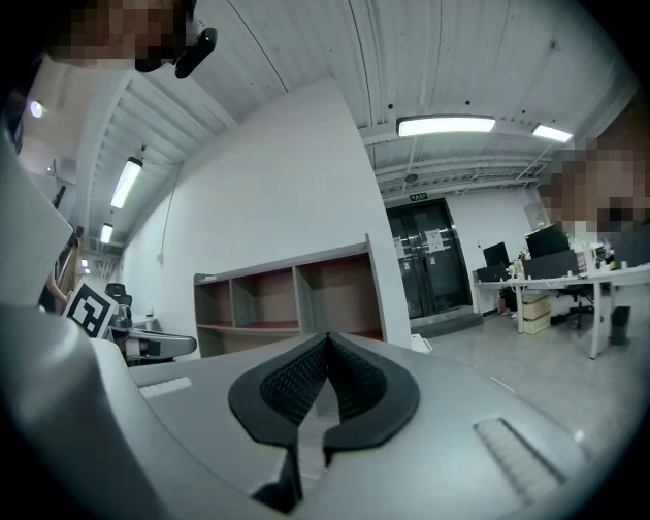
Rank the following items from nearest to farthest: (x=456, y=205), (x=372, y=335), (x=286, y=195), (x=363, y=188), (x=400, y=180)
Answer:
(x=372, y=335)
(x=363, y=188)
(x=286, y=195)
(x=400, y=180)
(x=456, y=205)

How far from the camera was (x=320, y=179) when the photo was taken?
0.69m

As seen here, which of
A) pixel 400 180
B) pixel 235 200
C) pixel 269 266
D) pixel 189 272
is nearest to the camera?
pixel 269 266

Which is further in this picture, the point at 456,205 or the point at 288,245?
the point at 456,205

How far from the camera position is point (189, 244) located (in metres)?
0.96

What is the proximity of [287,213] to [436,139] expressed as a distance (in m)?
2.47

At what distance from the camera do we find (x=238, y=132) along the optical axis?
102.9 cm

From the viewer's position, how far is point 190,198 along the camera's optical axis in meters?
1.07

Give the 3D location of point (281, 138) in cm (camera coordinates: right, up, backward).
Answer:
(-28.3, 76.9, -82.6)

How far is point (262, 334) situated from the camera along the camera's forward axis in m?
0.64

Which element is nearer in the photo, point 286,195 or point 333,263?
point 333,263

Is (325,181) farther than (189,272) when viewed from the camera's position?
No

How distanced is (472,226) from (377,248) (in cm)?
365.4

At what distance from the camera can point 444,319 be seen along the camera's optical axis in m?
2.53

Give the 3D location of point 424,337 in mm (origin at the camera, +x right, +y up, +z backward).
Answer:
(1796, -1424, -2380)

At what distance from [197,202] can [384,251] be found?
4.542 feet

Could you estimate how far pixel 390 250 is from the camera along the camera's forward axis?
0.55 m

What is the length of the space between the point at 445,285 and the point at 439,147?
2.57 meters

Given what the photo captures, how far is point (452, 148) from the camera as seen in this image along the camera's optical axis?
1.69m

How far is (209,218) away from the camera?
0.91 m

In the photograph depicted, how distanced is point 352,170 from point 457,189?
332.1 centimetres

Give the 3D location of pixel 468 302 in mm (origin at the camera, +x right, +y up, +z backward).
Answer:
(2941, -895, -2459)

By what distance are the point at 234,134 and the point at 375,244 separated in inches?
59.61
